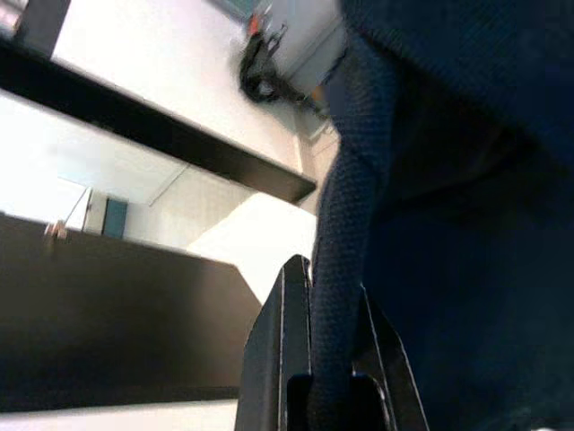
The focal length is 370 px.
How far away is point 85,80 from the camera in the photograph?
893 mm

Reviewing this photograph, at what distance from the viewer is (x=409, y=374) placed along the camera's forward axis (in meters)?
0.065

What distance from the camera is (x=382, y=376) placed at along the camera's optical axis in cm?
6.3

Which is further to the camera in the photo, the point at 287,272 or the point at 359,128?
the point at 287,272

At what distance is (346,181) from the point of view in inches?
2.50

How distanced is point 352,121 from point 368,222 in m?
0.018

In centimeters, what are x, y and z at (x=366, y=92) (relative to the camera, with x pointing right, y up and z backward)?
(1.3, 2.1, -6.3)

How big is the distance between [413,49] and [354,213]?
0.099 ft

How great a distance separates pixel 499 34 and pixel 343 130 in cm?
3.2

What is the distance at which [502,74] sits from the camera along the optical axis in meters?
0.066

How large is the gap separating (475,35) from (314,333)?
6.0 cm

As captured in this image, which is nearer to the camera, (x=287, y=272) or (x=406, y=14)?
(x=406, y=14)

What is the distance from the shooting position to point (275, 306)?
0.076 m

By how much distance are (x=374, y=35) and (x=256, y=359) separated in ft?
0.206

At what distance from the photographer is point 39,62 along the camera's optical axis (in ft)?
2.780

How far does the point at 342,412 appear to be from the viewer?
6.2 cm

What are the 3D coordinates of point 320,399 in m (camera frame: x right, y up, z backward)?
(0.005, -0.032, -0.062)

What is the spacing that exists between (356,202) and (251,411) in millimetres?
40

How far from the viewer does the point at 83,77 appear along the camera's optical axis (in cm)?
89.1

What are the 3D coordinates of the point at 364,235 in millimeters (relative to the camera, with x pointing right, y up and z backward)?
(13, -4, -65)
